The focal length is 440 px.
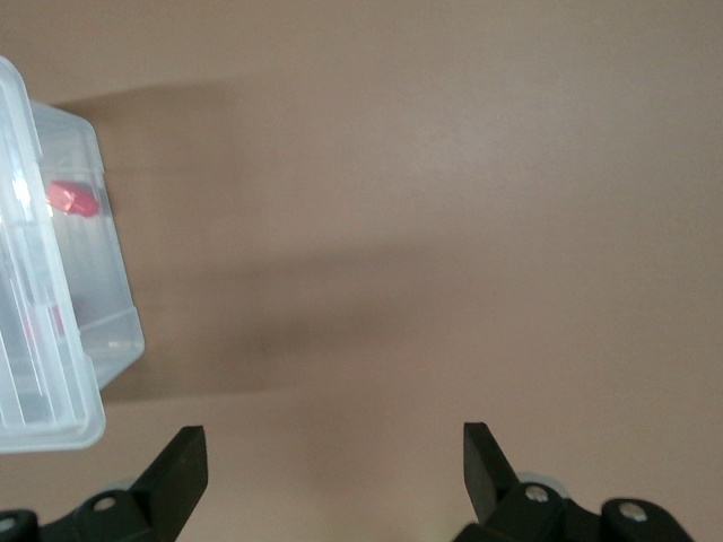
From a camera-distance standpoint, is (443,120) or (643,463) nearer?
(443,120)

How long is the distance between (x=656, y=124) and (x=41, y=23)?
77.2cm

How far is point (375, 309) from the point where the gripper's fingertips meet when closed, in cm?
41.5

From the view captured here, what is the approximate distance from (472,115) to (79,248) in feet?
1.739

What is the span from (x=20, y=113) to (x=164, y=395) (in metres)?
0.411

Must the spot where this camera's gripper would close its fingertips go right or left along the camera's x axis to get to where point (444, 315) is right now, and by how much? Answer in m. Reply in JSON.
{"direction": "right", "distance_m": 0.115}

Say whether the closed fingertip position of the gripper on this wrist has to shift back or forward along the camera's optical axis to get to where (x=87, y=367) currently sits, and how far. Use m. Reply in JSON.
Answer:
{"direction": "forward", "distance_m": 0.264}

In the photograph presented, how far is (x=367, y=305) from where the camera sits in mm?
578

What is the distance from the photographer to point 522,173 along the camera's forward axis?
1.730 feet

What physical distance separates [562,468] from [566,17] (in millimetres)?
566

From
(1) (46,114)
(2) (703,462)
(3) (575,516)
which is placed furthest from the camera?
(2) (703,462)

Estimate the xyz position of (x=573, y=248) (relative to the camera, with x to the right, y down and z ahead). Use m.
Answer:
(0.258, -0.029, 0.537)

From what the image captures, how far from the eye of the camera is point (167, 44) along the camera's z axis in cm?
54.7

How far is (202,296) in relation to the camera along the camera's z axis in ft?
1.975

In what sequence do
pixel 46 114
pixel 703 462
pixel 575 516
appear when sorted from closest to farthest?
pixel 575 516, pixel 46 114, pixel 703 462

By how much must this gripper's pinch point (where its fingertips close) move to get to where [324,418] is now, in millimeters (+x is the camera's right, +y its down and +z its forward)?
(-45, 145, 451)

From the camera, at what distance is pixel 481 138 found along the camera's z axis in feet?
1.724

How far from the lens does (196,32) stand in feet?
1.773

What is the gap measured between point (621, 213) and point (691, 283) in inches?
4.86

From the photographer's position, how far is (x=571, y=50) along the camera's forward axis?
0.498 meters

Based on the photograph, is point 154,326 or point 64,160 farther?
point 154,326

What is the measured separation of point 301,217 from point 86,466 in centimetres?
52.3

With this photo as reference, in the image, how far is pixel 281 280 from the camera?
0.585 meters

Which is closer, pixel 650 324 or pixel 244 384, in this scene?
pixel 650 324

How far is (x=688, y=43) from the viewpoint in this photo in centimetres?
48.4

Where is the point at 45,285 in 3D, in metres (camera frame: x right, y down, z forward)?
(-0.306, 0.012, 0.416)

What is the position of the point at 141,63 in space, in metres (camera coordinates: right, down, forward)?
(-0.285, -0.268, 0.555)
